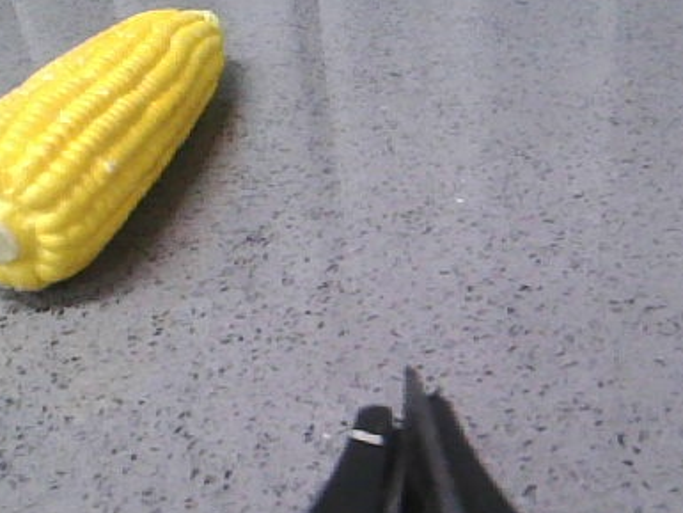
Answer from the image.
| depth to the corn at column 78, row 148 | 24.9 centimeters. |
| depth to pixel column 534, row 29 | 40.8 centimeters. |
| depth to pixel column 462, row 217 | 27.6 centimeters. |
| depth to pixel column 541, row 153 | 30.5 centimeters. |
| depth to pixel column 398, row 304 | 24.2 centimeters. |
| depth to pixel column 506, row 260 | 25.4 centimeters. |
